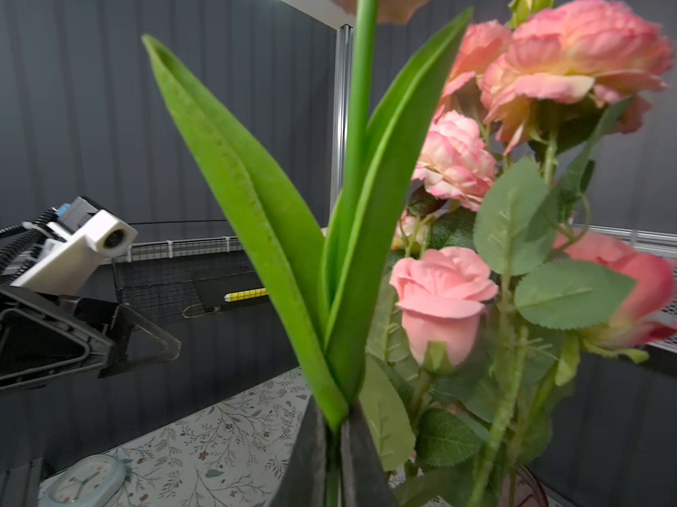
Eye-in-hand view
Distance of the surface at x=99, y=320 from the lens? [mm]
267 millimeters

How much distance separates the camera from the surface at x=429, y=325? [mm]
140 millimeters

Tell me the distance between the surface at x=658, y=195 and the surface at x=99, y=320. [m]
0.72 meters

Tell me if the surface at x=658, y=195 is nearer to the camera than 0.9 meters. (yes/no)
Yes

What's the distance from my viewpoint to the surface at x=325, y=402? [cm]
7 centimeters

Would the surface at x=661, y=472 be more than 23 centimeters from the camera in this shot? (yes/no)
Yes

